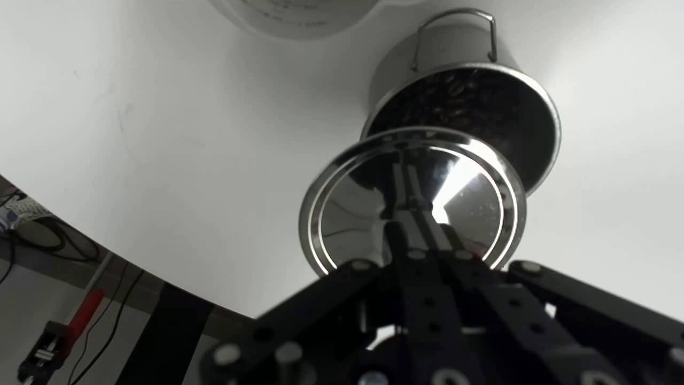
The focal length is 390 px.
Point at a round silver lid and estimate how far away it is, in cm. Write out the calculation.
Pixel: (468, 181)
Opposite edges: (303, 203), (524, 194)
Size in the image = √((524 - 303)² + (203 - 194)²) = 221 px
Real size ≈ 10.3 cm
Depth = focal length · real size / size in the image = 390 · 10.3 / 221 = 18.2 cm
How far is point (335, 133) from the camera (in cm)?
28.0
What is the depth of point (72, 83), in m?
0.269
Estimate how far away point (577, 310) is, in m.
0.107
